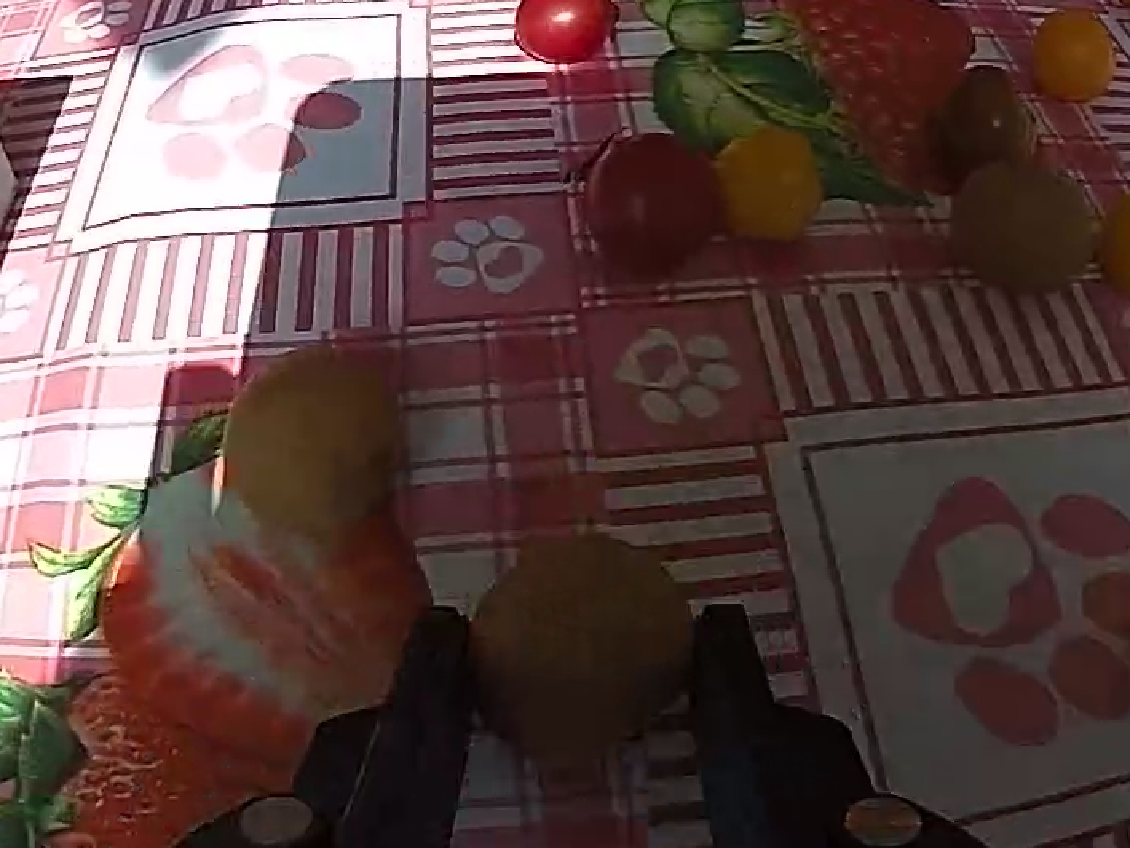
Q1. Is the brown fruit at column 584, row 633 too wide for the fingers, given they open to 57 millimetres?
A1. Nope.

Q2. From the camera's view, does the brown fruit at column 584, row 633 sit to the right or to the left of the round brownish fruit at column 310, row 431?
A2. Right.

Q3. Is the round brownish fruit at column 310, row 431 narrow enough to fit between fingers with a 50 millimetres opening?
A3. Yep.

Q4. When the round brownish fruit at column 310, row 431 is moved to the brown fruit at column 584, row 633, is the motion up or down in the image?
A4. Down.

